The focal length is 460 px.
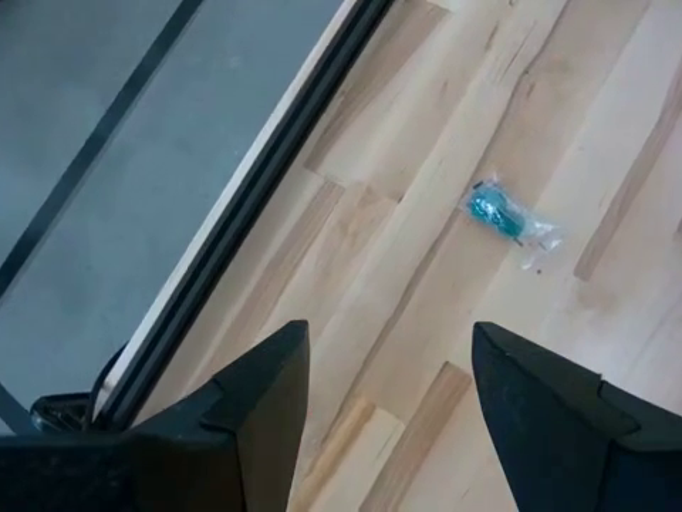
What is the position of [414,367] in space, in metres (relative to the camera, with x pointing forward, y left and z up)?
(0.326, -0.052, -0.079)

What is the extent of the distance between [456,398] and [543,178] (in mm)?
169

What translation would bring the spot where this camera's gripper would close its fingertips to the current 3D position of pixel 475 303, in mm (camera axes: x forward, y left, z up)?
(215, -83, -14)

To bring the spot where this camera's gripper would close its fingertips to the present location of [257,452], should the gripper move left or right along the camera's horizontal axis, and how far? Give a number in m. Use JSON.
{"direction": "left", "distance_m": 0.024}

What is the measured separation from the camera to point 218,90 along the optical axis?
4.738 feet

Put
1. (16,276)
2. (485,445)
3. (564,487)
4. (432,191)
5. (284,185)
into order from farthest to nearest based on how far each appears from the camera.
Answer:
(16,276), (284,185), (432,191), (485,445), (564,487)

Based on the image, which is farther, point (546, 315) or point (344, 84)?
point (344, 84)

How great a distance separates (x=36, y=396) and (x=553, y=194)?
5.151 ft

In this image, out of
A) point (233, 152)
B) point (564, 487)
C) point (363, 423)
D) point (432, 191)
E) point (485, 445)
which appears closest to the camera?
point (564, 487)

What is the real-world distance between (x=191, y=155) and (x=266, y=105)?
277mm

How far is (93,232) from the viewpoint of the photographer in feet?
4.770

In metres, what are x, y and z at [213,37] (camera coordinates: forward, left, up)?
(1.495, 0.410, 0.705)

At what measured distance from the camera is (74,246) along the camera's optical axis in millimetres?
1463

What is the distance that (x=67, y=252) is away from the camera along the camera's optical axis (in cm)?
146.4

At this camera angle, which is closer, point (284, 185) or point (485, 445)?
point (485, 445)

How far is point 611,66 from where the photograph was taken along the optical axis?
0.335 m

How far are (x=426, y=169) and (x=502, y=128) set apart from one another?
0.064 metres

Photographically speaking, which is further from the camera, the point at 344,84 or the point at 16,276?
the point at 16,276

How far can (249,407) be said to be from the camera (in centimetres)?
6.5

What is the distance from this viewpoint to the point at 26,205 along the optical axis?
155.0 centimetres

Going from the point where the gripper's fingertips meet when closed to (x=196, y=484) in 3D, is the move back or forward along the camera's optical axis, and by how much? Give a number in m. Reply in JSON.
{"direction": "back", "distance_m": 0.063}

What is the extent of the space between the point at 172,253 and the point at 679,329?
1.287 m

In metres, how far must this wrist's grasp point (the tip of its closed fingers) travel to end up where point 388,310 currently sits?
0.231

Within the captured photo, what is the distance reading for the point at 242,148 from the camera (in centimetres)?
137.0

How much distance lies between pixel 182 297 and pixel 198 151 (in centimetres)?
114.7

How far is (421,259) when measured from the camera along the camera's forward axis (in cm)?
34.0

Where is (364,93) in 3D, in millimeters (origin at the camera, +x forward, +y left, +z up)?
(379, -20, 134)
